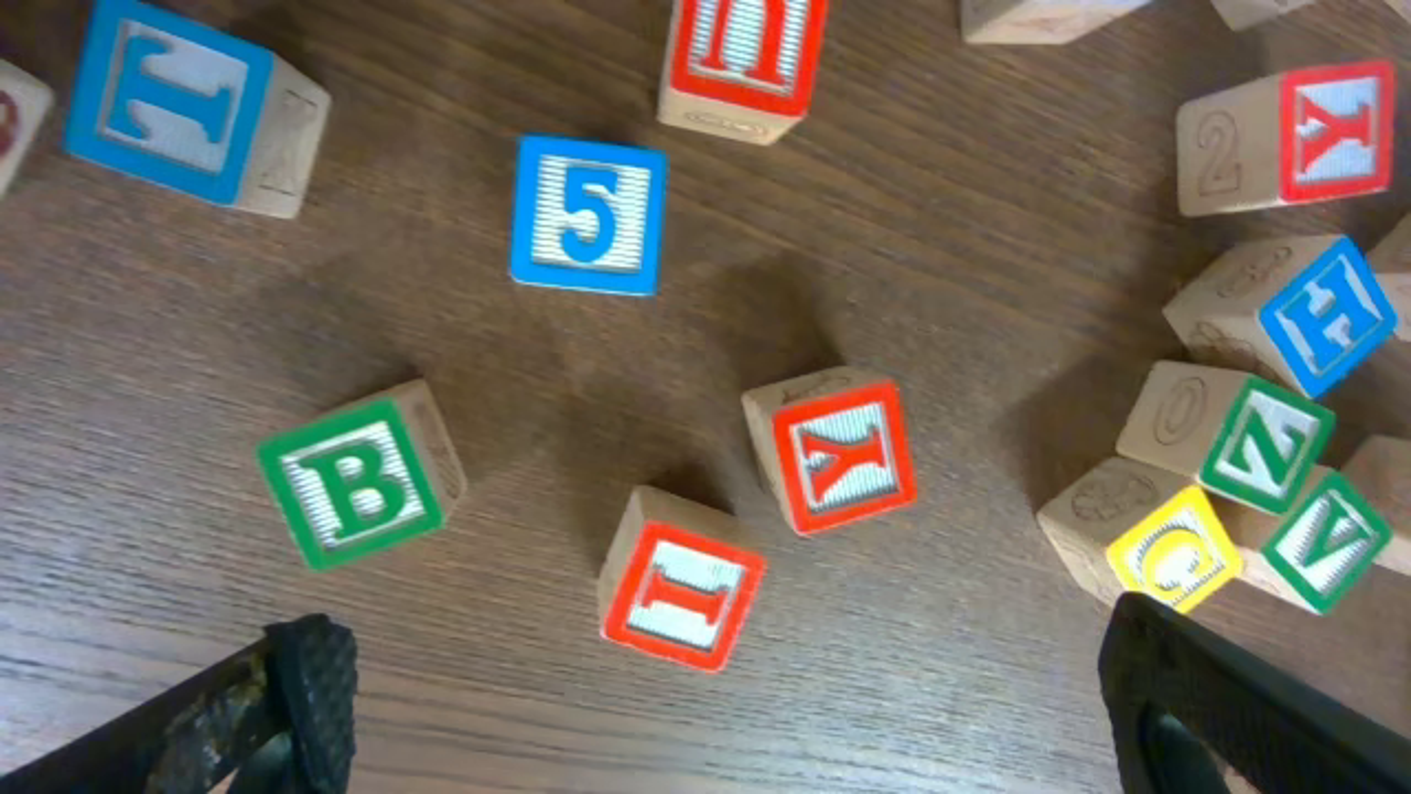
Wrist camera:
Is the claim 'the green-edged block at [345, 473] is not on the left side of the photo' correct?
no
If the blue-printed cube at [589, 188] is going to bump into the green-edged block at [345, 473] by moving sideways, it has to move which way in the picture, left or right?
left
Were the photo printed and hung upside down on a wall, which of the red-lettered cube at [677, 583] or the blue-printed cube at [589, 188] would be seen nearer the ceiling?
the red-lettered cube
